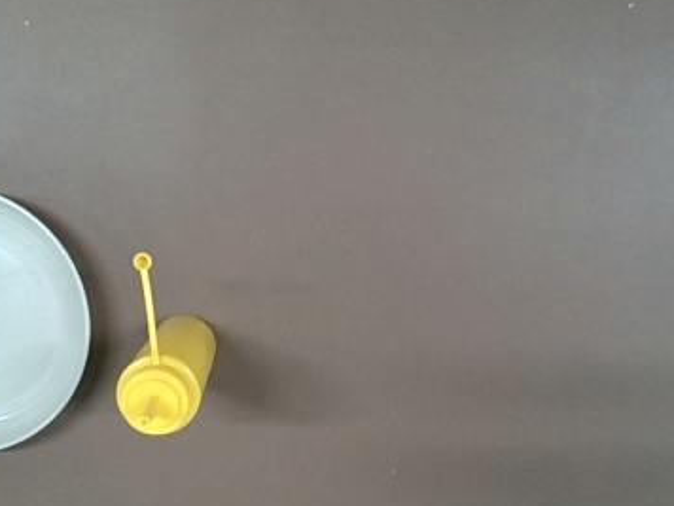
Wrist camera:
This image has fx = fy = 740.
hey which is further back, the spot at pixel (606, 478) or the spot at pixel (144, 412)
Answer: the spot at pixel (606, 478)
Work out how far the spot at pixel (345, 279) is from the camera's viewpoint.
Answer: about 55.0 centimetres
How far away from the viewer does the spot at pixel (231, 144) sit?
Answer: about 54.0 centimetres
